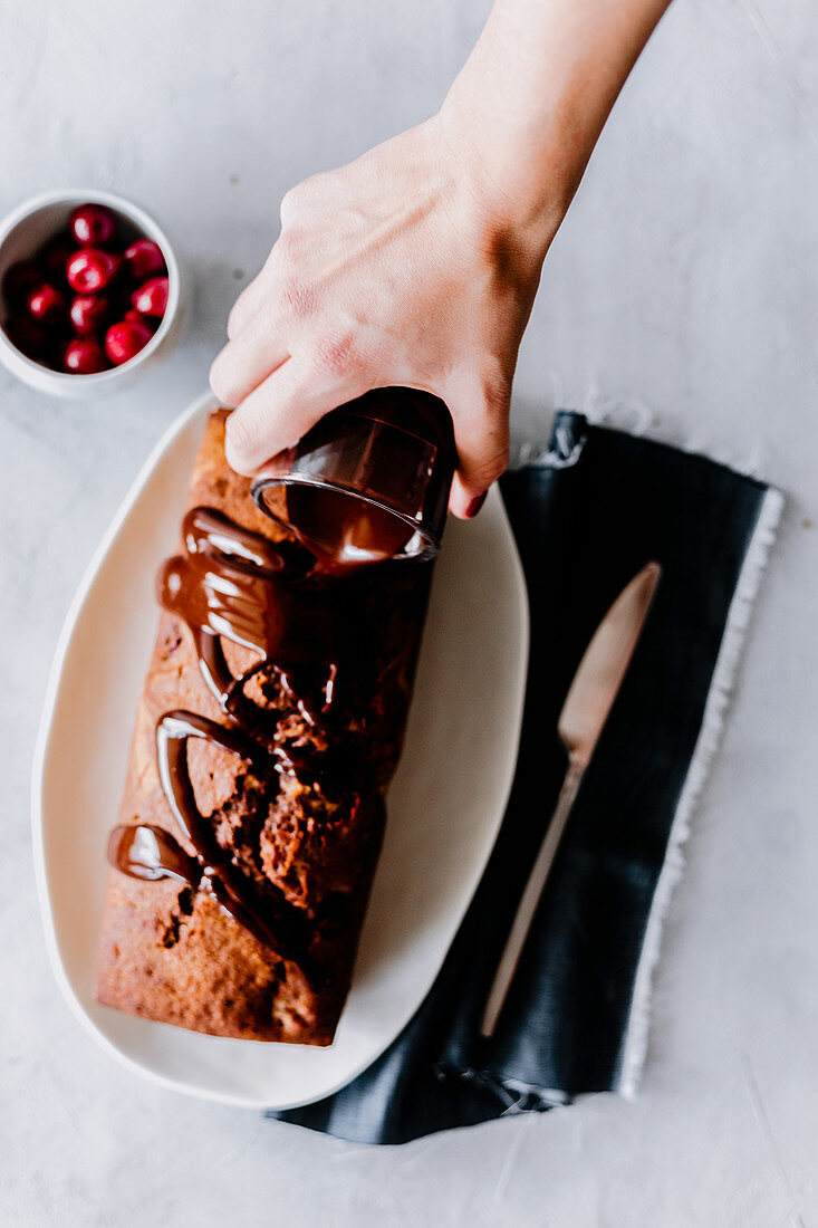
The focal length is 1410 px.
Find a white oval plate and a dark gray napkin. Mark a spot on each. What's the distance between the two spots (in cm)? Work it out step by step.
White oval plate: at (420, 788), depth ≈ 61.8 cm
Dark gray napkin: at (614, 800), depth ≈ 64.1 cm
Gap in the image plane ≈ 8.9 cm
Depth gap = 64.1 − 61.8 = 2.3 cm
Distance = √(gap in the image plane² + depth gap²) = √(8.9² + 2.3²) = 9.2 cm
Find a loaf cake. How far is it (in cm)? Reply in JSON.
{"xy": [254, 774], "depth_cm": 53.7}
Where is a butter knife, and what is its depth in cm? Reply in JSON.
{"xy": [580, 750], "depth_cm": 62.4}
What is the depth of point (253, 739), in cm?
54.0
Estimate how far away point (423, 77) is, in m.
0.649
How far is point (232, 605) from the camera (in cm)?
53.5
